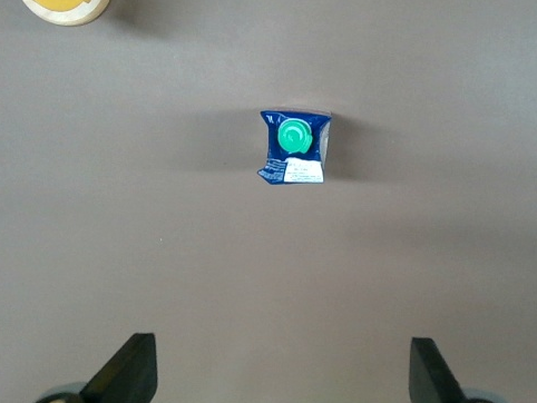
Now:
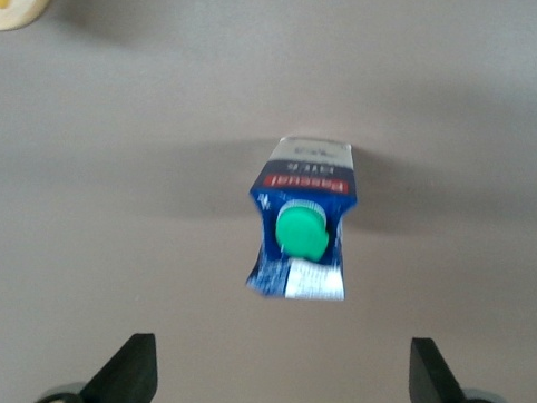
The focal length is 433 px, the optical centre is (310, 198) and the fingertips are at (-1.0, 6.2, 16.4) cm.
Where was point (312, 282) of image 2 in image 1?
[301, 172]
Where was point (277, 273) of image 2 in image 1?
[279, 167]
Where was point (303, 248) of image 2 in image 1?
[296, 147]
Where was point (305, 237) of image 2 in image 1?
[297, 139]
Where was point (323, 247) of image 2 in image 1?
[309, 144]
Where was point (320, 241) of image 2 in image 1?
[307, 141]
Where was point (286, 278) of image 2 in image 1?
[285, 170]
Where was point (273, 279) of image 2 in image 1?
[276, 171]
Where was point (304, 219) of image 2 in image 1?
[297, 128]
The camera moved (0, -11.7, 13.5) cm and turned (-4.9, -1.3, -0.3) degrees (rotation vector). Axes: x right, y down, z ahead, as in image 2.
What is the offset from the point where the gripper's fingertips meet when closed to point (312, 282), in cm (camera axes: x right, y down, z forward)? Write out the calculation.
Same point in image 1: (301, 172)
Lens distortion: small
Without the rotation = (301, 172) rotated by (4.9, 1.3, 0.3) degrees = (311, 135)
Shift in y = 135 - 282 = -147 px
Pixels from centre = 135 - 198 = -63 px
Depth = (focal length * move down - pixels from centre * move ahead) / shift = (433 * (-11.7) - (-63) * 13.5) / (-147) = (-5066.1 - (-850.5)) / (-147) = -4215.6 / (-147) = 28.7 cm
Right of the camera = (x - centre x) * depth / focal length = (312 - 310) * 28.7 / 433 = 0.1 cm
Down from the camera = (y - centre y) * depth / focal length = (282 - 198) * 28.7 / 433 = 5.6 cm
Offset = (right, down, depth) - fingertips = (0.1, 5.6, 28.7) - (-1.0, 6.2, 16.4) = (1.1, -0.6, 12.3) cm
Would the fingertips close on that exact spot? no
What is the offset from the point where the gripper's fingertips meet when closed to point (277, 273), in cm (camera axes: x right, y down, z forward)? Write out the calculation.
Same point in image 1: (279, 167)
Lens distortion: small
Without the rotation = (279, 167) rotated by (4.9, 1.3, 0.3) degrees = (289, 129)
Shift in y = 129 - 273 = -144 px
Pixels from centre = 129 - 198 = -69 px
Depth = (focal length * move down - pixels from centre * move ahead) / shift = (433 * (-11.7) - (-69) * 13.5) / (-144) = (-5066.1 - (-931.5)) / (-144) = -4134.6 / (-144) = 28.7 cm
Right of the camera = (x - centre x) * depth / focal length = (277 - 310) * 28.7 / 433 = -2.2 cm
Down from the camera = (y - centre y) * depth / focal length = (273 - 198) * 28.7 / 433 = 5.0 cm
Offset = (right, down, depth) - fingertips = (-2.2, 5.0, 28.7) - (-1.0, 6.2, 16.4) = (-1.2, -1.2, 12.3) cm
Would the fingertips close on that exact spot? no
